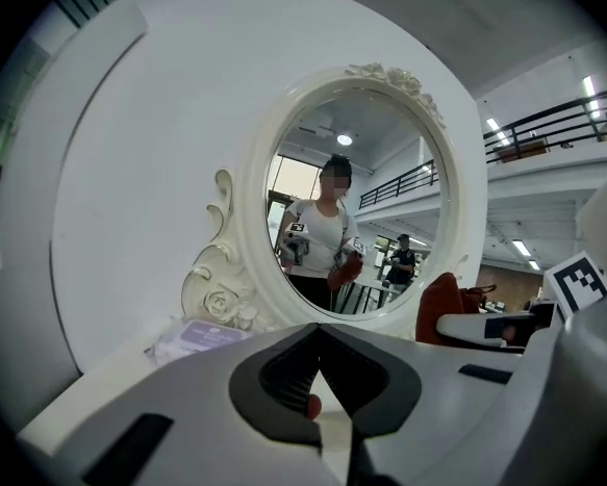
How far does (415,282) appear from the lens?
1.096 ft

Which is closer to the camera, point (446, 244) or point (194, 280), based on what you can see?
point (194, 280)

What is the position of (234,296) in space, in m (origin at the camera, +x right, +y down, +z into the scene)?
(-0.124, 0.094, 0.264)

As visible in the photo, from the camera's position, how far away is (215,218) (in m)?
0.26

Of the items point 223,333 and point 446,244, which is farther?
point 446,244

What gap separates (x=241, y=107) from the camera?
0.798 feet

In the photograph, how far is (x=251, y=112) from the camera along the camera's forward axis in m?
0.24

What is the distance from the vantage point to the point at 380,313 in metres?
0.33

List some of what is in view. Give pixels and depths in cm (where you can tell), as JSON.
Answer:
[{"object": "cloth", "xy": [440, 305], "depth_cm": 13.5}, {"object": "mirror", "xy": [348, 180]}, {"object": "packet", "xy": [197, 337], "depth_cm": 19.6}]

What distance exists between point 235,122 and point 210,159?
8.5 centimetres

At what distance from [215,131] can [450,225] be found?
22.71 inches

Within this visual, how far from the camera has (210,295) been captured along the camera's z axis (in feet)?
0.84

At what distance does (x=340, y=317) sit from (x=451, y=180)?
0.46 meters

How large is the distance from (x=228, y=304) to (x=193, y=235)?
5.42 inches

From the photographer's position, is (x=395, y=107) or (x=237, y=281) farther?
(x=395, y=107)

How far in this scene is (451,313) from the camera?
4.93 inches

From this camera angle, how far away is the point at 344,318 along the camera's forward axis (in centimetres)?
32.3

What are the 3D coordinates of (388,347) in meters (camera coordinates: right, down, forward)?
(0.044, 0.055, 0.066)
